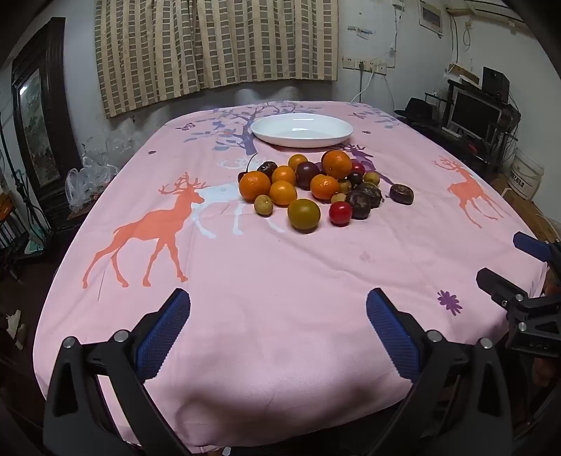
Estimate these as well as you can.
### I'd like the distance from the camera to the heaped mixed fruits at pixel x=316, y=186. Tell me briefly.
The heaped mixed fruits at pixel x=316, y=186 lies at roughly 29.6 centimetres from the camera.

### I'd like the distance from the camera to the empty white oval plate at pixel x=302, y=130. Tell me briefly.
The empty white oval plate at pixel x=302, y=130 lies at roughly 53.8 centimetres from the camera.

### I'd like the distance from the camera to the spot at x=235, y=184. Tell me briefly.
The spot at x=235, y=184 lies at roughly 35.1 centimetres from the camera.

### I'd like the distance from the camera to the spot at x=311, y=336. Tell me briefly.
The spot at x=311, y=336 lies at roughly 16.0 centimetres from the camera.

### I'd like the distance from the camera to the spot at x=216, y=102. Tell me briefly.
The spot at x=216, y=102 lies at roughly 108.5 centimetres from the camera.

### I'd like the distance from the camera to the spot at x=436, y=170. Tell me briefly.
The spot at x=436, y=170 lies at roughly 37.8 centimetres from the camera.

